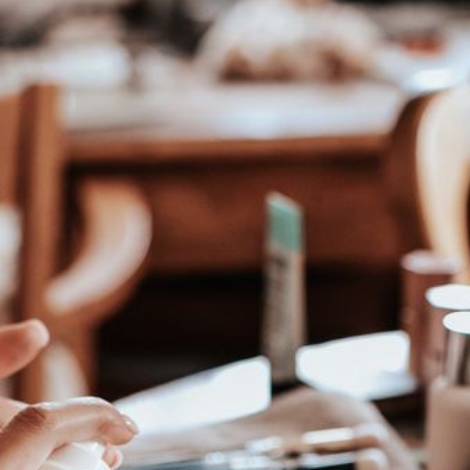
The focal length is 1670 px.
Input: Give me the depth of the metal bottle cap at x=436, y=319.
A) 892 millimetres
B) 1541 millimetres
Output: A)
